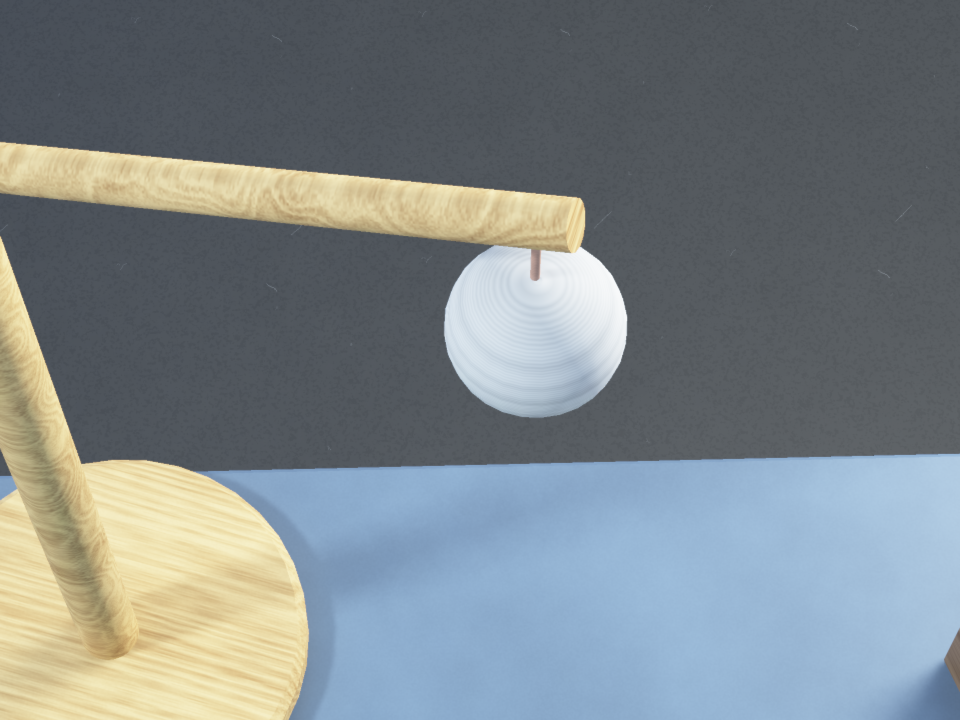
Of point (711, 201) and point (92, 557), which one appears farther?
point (711, 201)

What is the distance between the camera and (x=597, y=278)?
48.5cm

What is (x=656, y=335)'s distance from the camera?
175.4cm

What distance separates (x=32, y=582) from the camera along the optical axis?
2.538 feet

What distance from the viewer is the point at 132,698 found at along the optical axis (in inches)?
29.68

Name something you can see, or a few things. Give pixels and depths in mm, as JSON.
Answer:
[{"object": "ball", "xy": [535, 330], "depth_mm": 476}]

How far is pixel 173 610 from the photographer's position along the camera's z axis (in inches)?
30.27

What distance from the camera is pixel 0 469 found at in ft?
5.578

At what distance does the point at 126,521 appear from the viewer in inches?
30.88

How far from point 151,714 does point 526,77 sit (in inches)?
46.50

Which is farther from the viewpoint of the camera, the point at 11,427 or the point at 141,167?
the point at 11,427

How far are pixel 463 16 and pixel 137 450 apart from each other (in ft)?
1.546

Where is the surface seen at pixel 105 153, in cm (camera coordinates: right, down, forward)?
(-8.1, -4.5, 49.4)

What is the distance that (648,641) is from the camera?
2.553ft

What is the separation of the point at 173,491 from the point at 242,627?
5.7 cm

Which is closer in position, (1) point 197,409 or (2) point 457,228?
(2) point 457,228

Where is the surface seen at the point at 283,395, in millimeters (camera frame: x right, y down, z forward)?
(-149, 27, 1730)

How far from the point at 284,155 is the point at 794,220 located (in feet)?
1.351
